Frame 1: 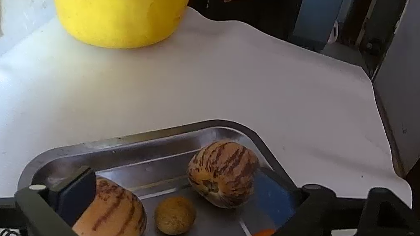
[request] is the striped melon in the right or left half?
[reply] left
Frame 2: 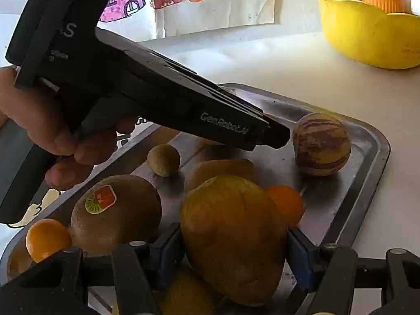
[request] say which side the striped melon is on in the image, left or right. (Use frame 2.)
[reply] right
